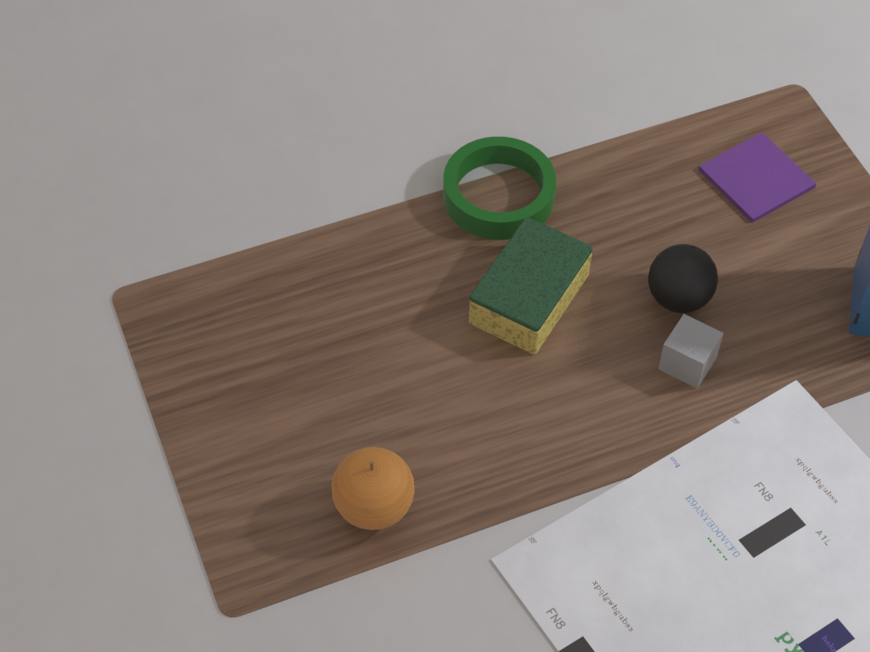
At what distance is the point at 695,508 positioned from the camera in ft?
3.855

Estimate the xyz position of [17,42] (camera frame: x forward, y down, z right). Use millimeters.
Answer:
(1462, -269, -396)

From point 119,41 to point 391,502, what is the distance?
0.587 m

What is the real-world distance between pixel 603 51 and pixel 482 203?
0.731 feet

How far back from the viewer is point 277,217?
1.340 m

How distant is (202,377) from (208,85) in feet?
1.071

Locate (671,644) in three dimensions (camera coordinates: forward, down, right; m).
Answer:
(1.111, 0.230, 0.171)

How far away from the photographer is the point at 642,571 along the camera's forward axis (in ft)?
3.753

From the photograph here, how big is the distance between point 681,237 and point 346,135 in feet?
1.034

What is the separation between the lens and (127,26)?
147.5cm

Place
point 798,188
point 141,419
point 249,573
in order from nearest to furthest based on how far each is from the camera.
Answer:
point 249,573, point 141,419, point 798,188

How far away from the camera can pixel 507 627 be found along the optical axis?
1119 millimetres

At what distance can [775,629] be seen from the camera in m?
1.118

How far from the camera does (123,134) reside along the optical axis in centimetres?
139.5

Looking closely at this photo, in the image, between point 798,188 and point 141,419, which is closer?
point 141,419

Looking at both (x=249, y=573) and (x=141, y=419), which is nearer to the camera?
(x=249, y=573)

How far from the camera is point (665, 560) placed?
114.9 centimetres
